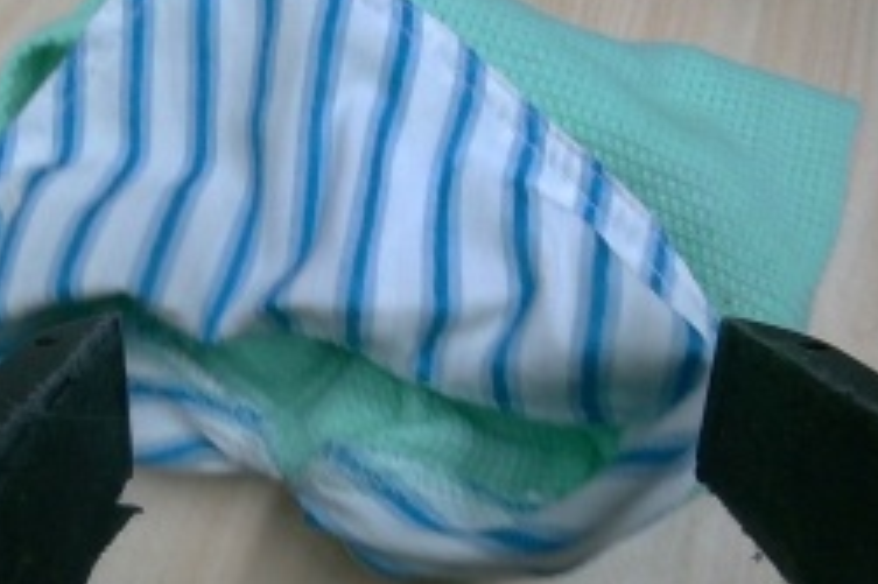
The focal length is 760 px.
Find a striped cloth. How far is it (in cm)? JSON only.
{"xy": [274, 180], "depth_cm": 13.4}
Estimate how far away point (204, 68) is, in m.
0.138
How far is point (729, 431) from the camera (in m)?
0.091
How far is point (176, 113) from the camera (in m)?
0.140
